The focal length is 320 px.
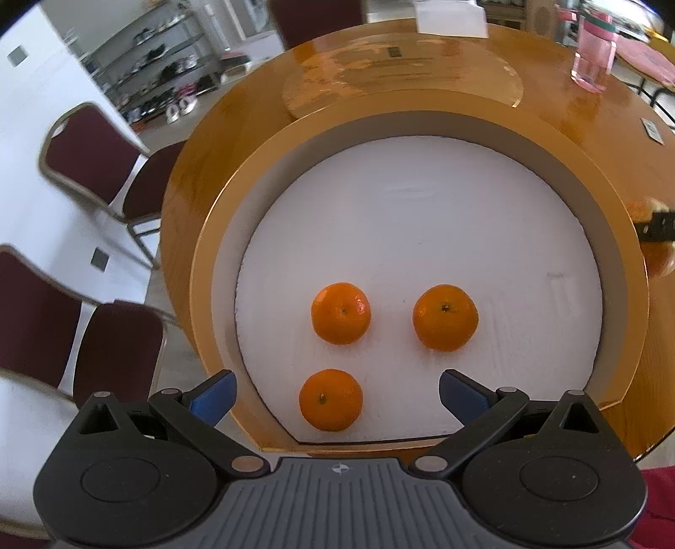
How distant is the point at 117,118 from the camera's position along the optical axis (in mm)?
1037

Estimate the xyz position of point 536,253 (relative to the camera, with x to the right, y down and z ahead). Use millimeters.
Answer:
(176, -41, 246)

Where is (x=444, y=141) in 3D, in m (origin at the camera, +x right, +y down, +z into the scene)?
(0.115, -0.179, 0.315)

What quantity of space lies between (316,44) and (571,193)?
65.5cm

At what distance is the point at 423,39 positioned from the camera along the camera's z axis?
0.41 m

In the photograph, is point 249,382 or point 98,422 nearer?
point 98,422

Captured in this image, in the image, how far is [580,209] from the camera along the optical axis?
0.24 meters

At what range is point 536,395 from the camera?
203 millimetres

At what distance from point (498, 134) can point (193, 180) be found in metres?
0.42

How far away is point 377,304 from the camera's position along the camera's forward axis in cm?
26.0

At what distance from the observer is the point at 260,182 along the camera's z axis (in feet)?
0.97

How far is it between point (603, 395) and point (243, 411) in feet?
0.82

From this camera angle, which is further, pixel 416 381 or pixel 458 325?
pixel 416 381

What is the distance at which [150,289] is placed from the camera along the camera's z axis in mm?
1355

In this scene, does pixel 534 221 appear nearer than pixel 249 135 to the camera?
Yes

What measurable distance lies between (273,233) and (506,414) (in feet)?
0.92

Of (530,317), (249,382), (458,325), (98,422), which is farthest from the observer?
(249,382)

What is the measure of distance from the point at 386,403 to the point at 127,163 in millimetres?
1450

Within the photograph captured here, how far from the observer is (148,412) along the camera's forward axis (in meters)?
0.08

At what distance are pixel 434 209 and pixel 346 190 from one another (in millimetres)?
92

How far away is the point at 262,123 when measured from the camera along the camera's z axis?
439mm

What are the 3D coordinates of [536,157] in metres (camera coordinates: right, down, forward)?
(0.202, -0.147, 0.260)

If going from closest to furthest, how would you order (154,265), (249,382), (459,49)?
(249,382) < (459,49) < (154,265)
